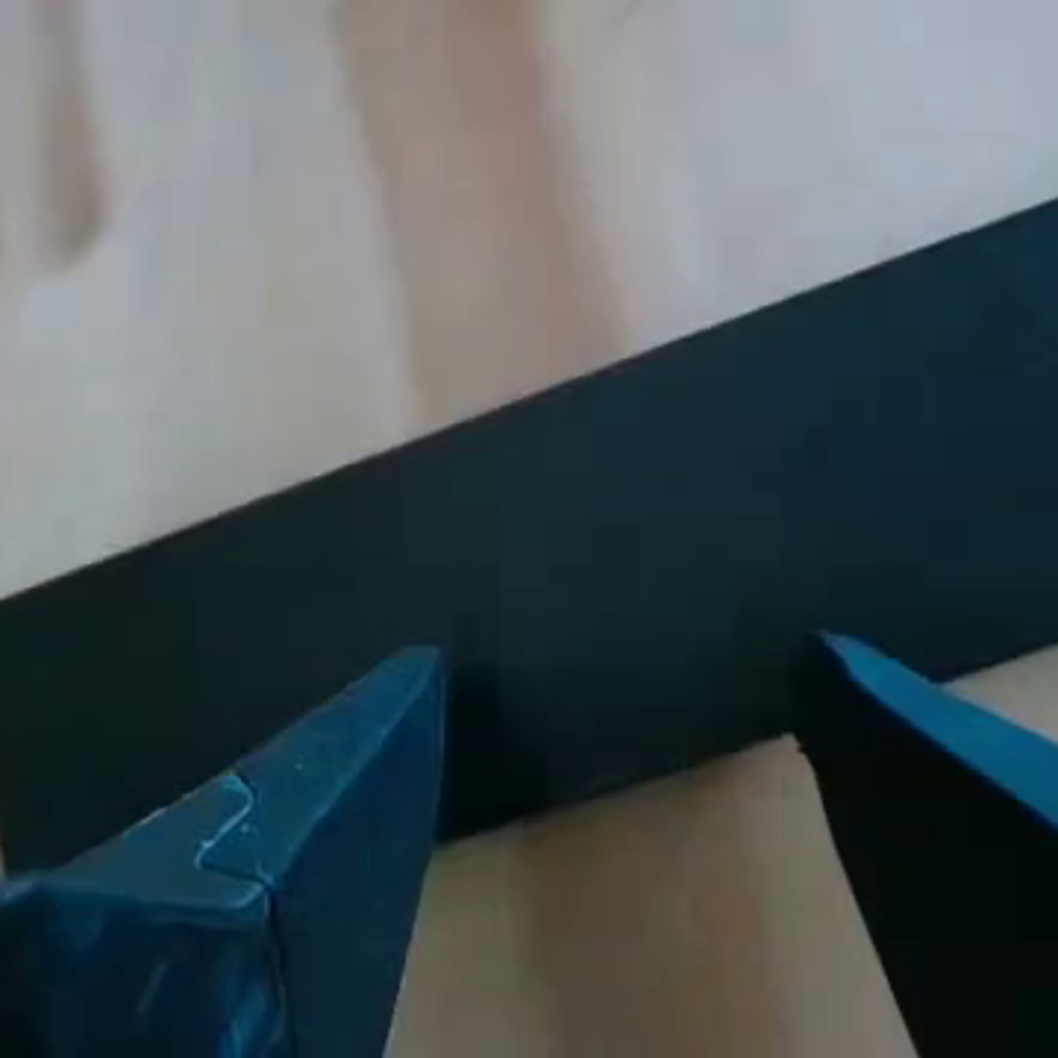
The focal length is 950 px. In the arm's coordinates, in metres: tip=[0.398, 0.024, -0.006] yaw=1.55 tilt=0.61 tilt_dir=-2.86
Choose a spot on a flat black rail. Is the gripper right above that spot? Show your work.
Flat black rail: pixel (783, 501)
Going straight down, the gripper lands at: (647, 694)
Offset right in the picture ≈ 0.017 m
Offset up in the picture ≈ 0.022 m
Picture right, in the arm's axes = (cos(yaw), sin(yaw)) = (cos(1.55), sin(1.55)) = (0.021, 1.000)
Picture up, in the arm's axes = (-sin(yaw), cos(yaw)) = (-1.000, 0.021)
Move = offset right × picture right + offset up × picture up = 0.017 × (0.021, 1.000) + 0.022 × (-1.000, 0.021) = (-0.022, 0.017) m
Target = tip + move = (0.398, 0.024) + (-0.022, 0.017) = (0.376, 0.041) m
Distance to move = √((-0.022)² + 0.017²) = 0.028 m
Lined up (within 0.02 m)? 0.028 ≥ 0.02, so no
